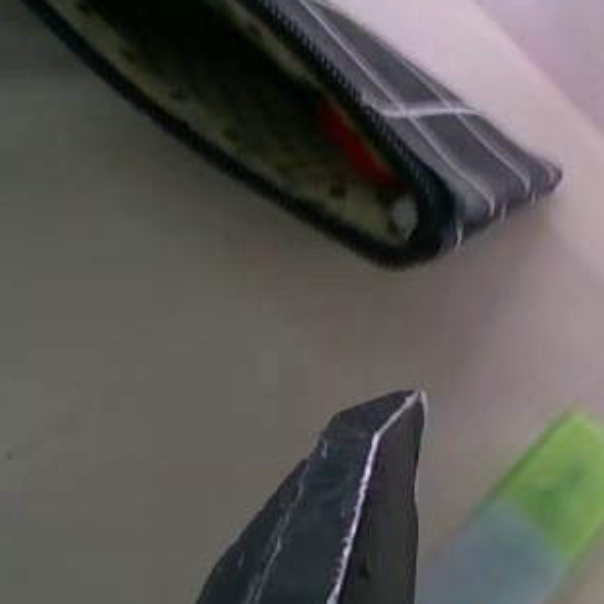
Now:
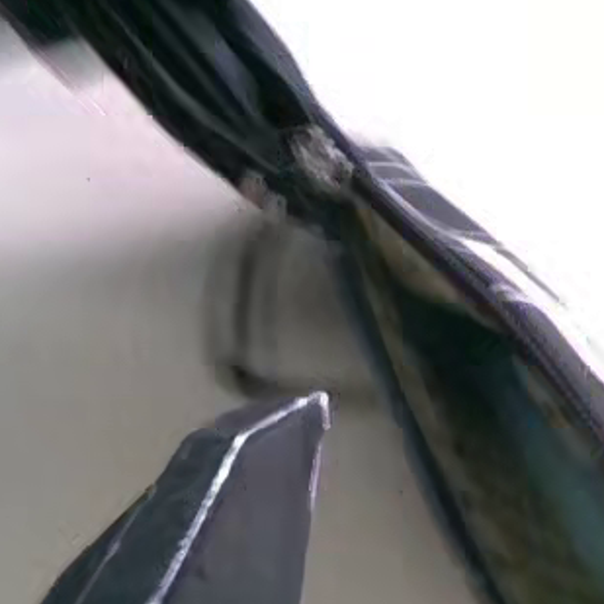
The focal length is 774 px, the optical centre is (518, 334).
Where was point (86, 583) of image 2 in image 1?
on the gripper
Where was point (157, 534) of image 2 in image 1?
on the gripper
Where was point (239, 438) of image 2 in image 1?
on the gripper
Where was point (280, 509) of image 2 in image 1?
on the gripper
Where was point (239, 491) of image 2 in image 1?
on the gripper
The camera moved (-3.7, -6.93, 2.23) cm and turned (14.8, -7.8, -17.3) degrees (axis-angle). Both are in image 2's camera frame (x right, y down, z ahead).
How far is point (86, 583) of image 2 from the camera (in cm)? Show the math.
Match in image 1: it moves with the camera, so can't triangulate
Estimated depth ≈ 6.2 cm
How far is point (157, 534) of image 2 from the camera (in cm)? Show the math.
Match in image 1: it moves with the camera, so can't triangulate
Estimated depth ≈ 6.5 cm
